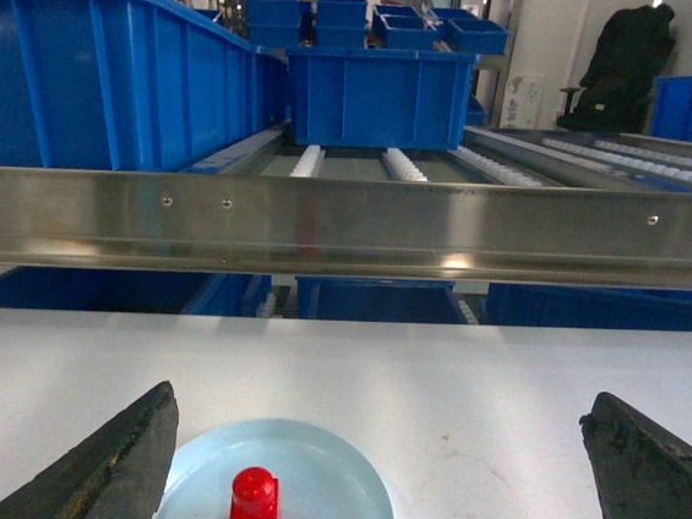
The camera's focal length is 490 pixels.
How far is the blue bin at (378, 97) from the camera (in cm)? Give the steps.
Actual size ≈ 32.4 cm
Edges: (294, 96), (467, 100)
Apparent size = √((467 - 294)² + (100 - 96)²) = 173 px
Depth = focal length × actual size / apparent size = 490 × 32.4 / 173 = 91.8 cm
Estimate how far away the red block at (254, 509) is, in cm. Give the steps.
Actual size ≈ 3.0 cm
Edges: (230, 510), (278, 509)
Apparent size = √((278 - 230)² + (510 - 509)²) = 48 px
Depth = focal length × actual size / apparent size = 490 × 3.0 / 48 = 30.6 cm
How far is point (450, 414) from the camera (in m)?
0.452
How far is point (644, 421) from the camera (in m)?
0.088
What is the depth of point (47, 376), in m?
0.475
